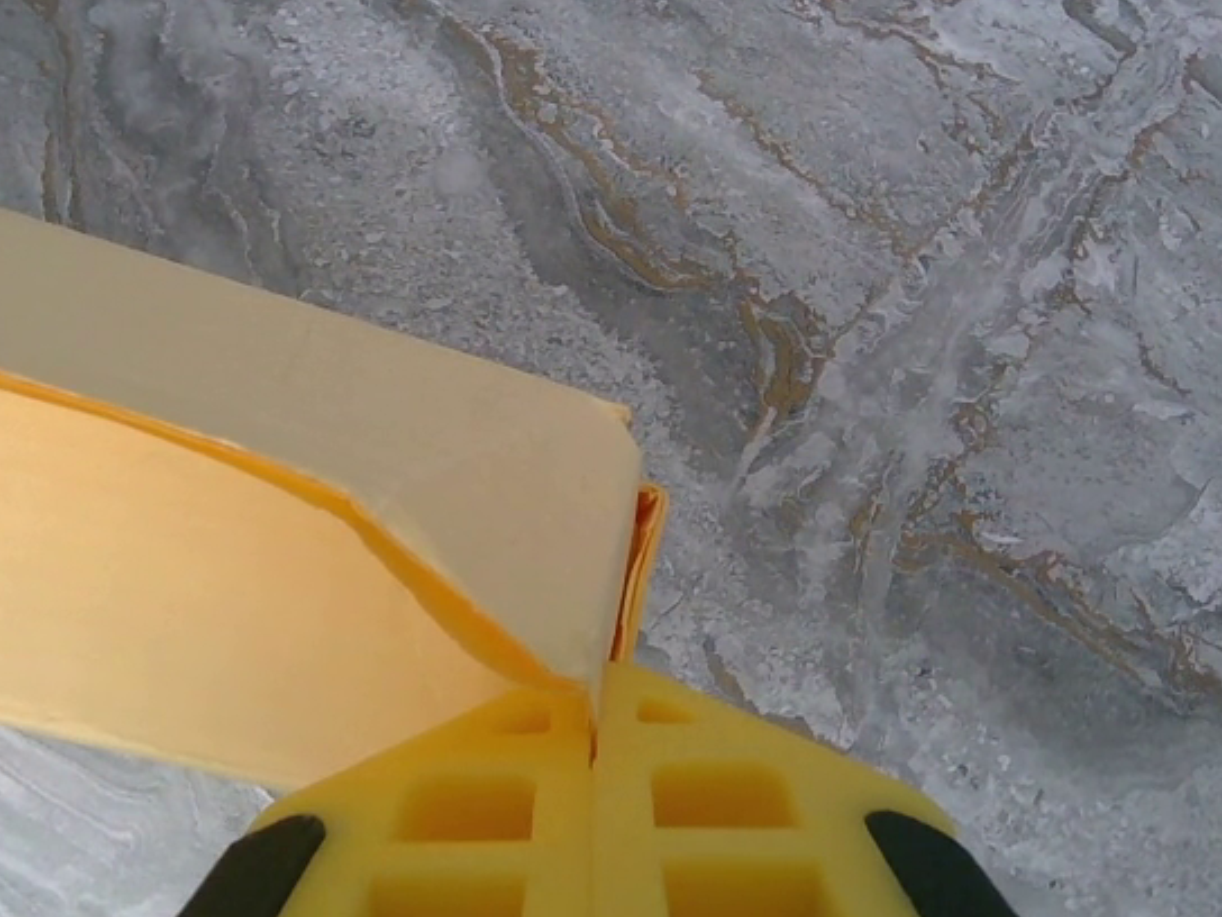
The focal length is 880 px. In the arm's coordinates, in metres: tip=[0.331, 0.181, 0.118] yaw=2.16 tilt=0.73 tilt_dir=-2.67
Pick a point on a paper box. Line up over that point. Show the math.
Paper box: at (198, 520)
Going straight down, the gripper lands at: (543, 677)
Error right in the image ≈ -0.039 m
Error up in the image ≈ 0.020 m
Image right, in the arm's axes = (cos(yaw), sin(yaw)) = (cos(2.16), sin(2.16)) = (-0.556, 0.831)
Image up, in the arm's axes = (-sin(yaw), cos(yaw)) = (-0.831, -0.556)
Move = error right * image right + error up * image up = -0.039 * (-0.556, 0.831) + 0.020 * (-0.831, -0.556) = (0.005, -0.044) m
New position = tip + move = (0.331, 0.181) + (0.005, -0.044) = (0.336, 0.137) m
Distance to move = sqrt(0.005^2 + (-0.044)^2) = 0.044 m
Already lined up (within 0.02 m)? 0.044 >= 0.02, so no
